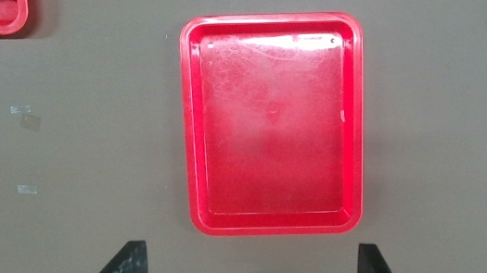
The tray at [272, 81] width?
a: 69.5 cm
b: 43.1 cm
c: 112.1 cm
d: 26.8 cm
Answer: d: 26.8 cm
